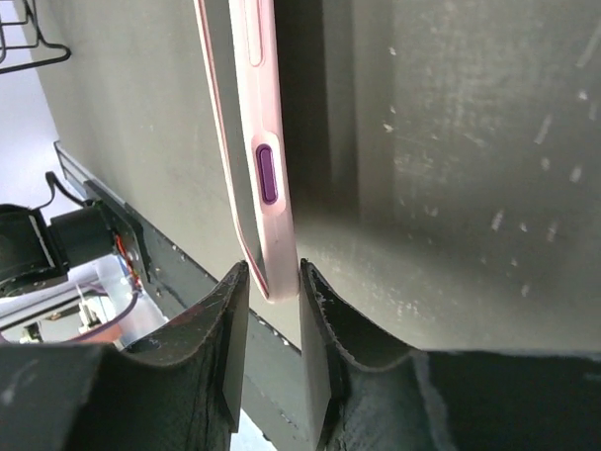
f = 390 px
Input: does the phone at (250, 0) fall within 23 cm of gripper tips
Write 1 for yes and 0 for no.
Output: 1
